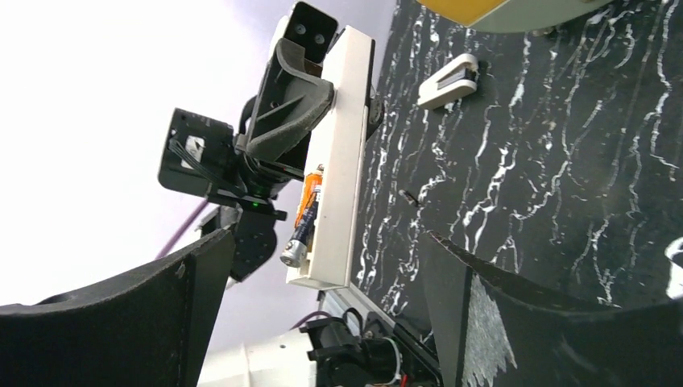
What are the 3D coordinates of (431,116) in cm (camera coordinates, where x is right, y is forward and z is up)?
(14.4, 56.4, 13.0)

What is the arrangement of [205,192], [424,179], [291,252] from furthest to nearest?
[424,179], [205,192], [291,252]

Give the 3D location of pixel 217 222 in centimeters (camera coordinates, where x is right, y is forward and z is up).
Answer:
(-13.0, 36.1, -2.7)

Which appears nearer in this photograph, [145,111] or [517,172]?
[517,172]

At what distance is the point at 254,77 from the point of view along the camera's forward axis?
68.4 cm

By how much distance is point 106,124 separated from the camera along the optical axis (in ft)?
1.984

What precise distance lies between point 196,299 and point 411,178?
0.500m

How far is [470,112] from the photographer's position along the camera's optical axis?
1.588ft

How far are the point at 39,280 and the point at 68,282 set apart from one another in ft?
0.137

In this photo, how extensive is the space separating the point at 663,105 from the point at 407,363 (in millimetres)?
416

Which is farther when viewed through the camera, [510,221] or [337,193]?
[510,221]

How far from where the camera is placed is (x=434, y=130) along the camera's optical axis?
1.810 ft

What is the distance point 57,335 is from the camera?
0.057 m

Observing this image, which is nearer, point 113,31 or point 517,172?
point 517,172

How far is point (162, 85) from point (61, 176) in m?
0.230

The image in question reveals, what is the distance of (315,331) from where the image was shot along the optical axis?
0.475 metres

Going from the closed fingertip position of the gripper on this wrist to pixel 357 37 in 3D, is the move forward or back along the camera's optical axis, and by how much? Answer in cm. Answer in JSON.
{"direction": "forward", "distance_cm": 5.8}

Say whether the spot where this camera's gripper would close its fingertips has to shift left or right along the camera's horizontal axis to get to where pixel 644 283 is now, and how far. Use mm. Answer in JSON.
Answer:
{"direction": "right", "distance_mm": 246}

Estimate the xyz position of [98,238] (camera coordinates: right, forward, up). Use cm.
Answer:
(-44.1, 62.6, -7.4)

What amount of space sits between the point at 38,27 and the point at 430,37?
2.100 ft

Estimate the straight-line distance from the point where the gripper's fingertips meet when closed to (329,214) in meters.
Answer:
0.019

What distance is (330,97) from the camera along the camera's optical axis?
0.182 m

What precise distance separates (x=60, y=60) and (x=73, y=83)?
0.123 ft

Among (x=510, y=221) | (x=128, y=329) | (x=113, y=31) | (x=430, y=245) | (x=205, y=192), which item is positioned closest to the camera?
(x=128, y=329)

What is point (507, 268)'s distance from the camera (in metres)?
0.386

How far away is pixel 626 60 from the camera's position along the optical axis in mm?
315

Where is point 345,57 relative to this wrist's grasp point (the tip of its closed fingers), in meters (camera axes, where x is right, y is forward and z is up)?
(0.010, 0.049, 0.097)
